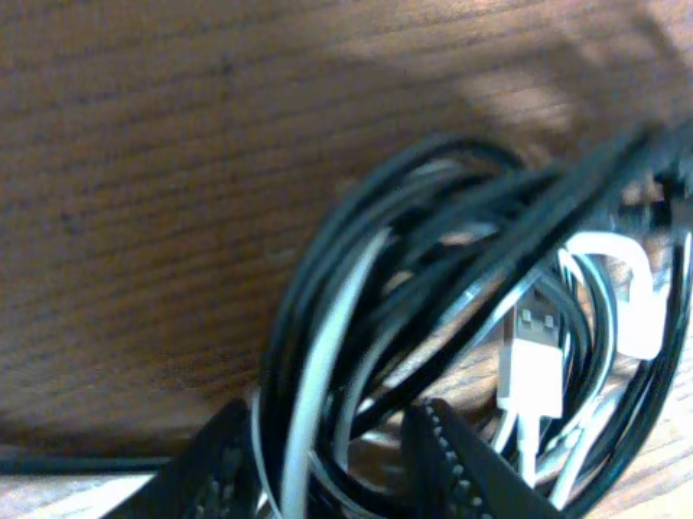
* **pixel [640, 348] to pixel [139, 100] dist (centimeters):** 12.1
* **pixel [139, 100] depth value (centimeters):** 7.9
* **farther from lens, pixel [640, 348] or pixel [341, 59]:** pixel [640, 348]
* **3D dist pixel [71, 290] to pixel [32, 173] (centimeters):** 2.1
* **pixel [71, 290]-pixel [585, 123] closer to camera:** pixel [71, 290]
